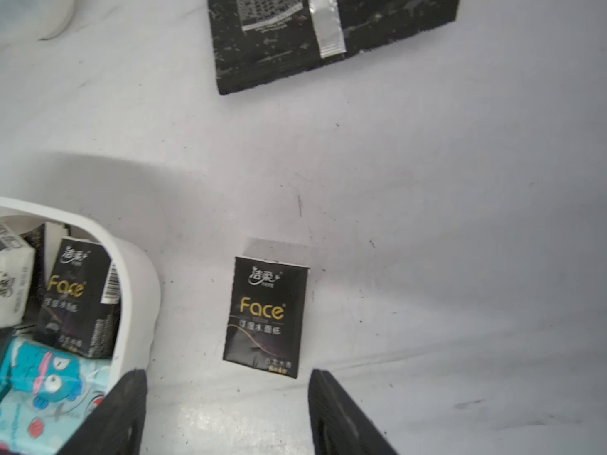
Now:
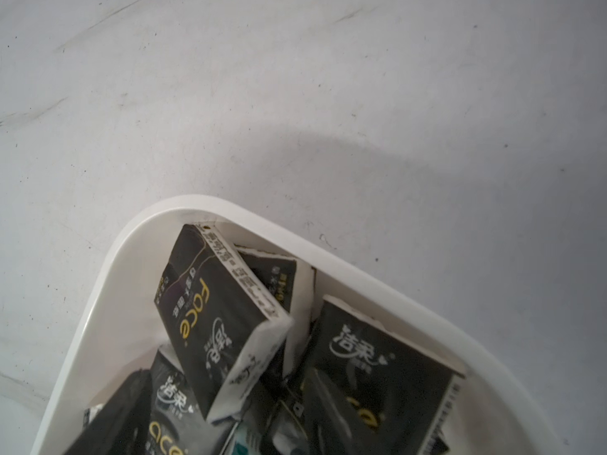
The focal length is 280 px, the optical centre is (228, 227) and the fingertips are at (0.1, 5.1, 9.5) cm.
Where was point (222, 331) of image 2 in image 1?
out of view
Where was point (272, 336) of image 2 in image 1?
[17, 259]
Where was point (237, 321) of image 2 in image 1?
out of view
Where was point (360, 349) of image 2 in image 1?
[76, 255]
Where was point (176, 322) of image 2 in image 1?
out of view
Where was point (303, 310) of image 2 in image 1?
[55, 251]
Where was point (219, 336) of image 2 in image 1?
out of view
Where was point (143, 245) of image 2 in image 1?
out of view
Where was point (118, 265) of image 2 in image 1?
out of view
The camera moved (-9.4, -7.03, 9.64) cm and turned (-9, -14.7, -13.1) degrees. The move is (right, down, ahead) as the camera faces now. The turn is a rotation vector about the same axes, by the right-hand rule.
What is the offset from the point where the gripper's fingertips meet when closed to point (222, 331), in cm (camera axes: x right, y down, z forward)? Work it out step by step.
In image 1: out of view, so can't triangulate
Estimated depth: about 10.2 cm
Right of the camera: about -0.2 cm
Down from the camera: about 3.5 cm
From the fingertips = (right, down, depth) - fingertips = (-0.2, 3.5, 10.2) - (0.1, 5.1, 9.5) = (-0.3, -1.6, 0.7) cm
Between the fingers? maybe
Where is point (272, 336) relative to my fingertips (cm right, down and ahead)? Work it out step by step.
In image 1: (17, 259)
Lens distortion: small
Without the rotation = (17, 259) rotated by (9, 14.7, 13.1) degrees = (115, 179)
Disparity in x = 115 - 272 = -157 px
Pixels from centre = 115 - 228 = -113 px
Depth = (focal length * move right - pixels from centre * move ahead) / disparity = (280 * (-9.4) - (-113) * 9.64) / (-157) = (-2632 - (-1089.32)) / (-157) = -1542.68 / (-157) = 9.8 cm
Right of the camera: about 1.5 cm
Down from the camera: about 3.6 cm
From the fingertips = (right, down, depth) - fingertips = (1.5, 3.6, 9.8) - (0.1, 5.1, 9.5) = (1.4, -1.5, 0.3) cm
Between the fingers? maybe
